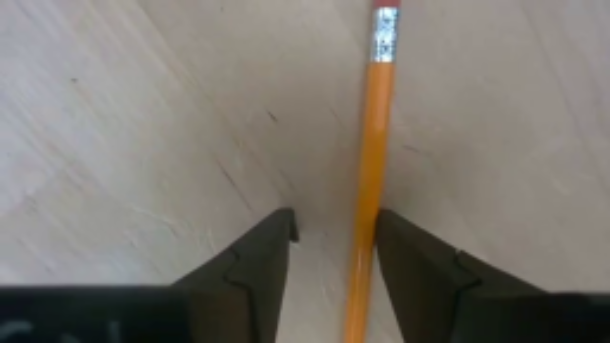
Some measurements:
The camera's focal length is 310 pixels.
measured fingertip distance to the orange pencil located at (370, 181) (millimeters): 29
